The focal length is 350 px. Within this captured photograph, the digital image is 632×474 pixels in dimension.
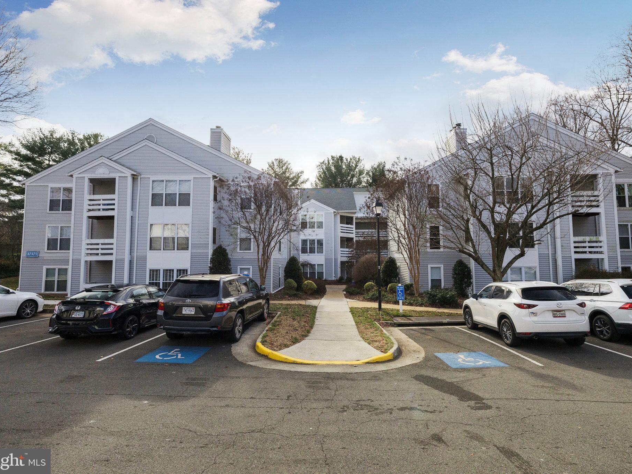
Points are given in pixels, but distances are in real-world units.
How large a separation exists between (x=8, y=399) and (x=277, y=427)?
4289 mm

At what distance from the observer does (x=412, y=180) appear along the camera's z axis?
18.8 meters

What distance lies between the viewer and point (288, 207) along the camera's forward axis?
63.4 feet

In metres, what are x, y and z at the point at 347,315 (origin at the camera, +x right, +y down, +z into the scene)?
(1.32, 3.18, 14.26)

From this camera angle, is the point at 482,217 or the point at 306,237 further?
the point at 306,237

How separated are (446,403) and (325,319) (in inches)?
321

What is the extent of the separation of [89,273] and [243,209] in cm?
1104

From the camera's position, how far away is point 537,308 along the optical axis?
8.24 meters

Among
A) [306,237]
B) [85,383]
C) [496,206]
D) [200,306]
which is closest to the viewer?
[85,383]

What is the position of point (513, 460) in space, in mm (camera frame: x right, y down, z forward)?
(2063, 2333, 3589)

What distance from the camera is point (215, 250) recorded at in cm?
2089

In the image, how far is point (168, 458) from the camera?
375cm

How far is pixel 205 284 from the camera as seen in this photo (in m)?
9.16

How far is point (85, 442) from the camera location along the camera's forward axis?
411cm

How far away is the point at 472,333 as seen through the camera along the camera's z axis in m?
10.6

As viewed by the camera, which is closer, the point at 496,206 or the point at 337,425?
the point at 337,425

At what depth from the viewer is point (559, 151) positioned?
45.2 ft

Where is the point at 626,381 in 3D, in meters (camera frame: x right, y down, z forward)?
(5.64, 2.61, 6.14)

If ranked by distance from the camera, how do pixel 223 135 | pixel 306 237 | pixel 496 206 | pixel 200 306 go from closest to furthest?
pixel 200 306, pixel 496 206, pixel 223 135, pixel 306 237

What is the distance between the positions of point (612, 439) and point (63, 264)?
90.0 feet

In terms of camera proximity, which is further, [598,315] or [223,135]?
[223,135]

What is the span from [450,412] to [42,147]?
45.7m

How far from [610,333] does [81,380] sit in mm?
12496
